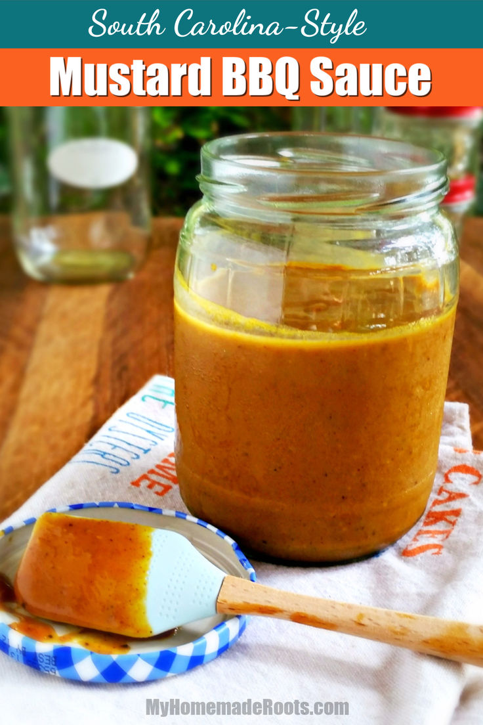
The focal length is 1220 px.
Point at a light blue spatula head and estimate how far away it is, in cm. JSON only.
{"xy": [180, 583], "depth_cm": 35.6}
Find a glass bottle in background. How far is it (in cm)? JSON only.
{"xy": [79, 192], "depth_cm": 70.4}
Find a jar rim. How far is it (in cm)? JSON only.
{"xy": [322, 173], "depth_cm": 36.5}
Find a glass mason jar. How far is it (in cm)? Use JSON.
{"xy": [314, 339], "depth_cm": 36.3}
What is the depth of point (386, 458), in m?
0.382
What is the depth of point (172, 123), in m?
0.830
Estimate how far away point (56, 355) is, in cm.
59.4
